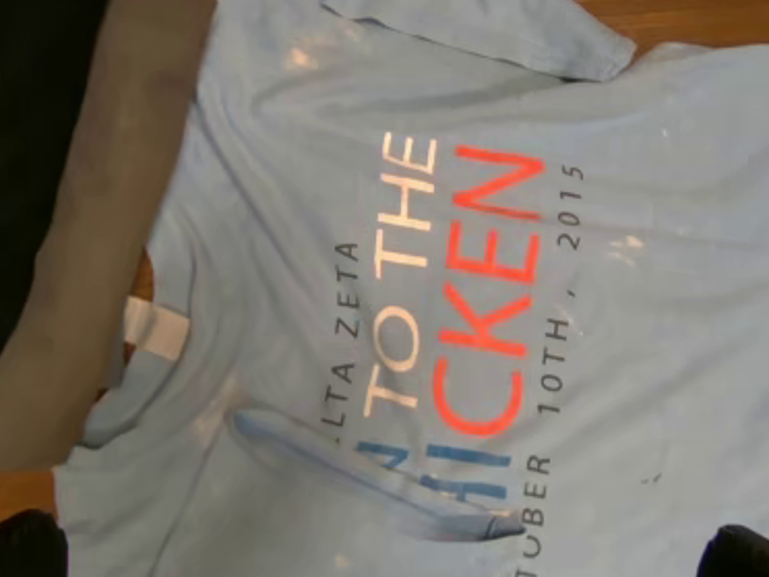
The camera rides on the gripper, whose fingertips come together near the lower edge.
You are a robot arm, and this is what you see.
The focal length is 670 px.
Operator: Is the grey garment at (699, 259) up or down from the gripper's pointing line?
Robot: It's down in the gripper's frame.
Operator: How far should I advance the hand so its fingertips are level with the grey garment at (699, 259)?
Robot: Around 332 mm forward.
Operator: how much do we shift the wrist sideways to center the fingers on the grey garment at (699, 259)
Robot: 202 mm to the right, roughly.
